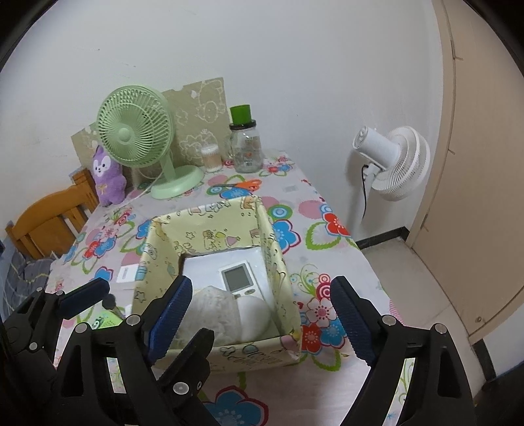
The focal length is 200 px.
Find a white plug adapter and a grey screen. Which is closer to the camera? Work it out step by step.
White plug adapter: at (126, 274), depth ≈ 28.2 cm
Grey screen: at (237, 277), depth ≈ 25.5 cm
Comparison: 25.5 < 28.2
Closer to the camera: grey screen
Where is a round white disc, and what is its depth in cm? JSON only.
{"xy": [254, 313], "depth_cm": 18.7}
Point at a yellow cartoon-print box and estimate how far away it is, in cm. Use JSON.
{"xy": [216, 224], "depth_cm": 28.1}
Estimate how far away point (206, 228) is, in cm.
28.0
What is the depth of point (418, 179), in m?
0.465
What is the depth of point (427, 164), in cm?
44.3
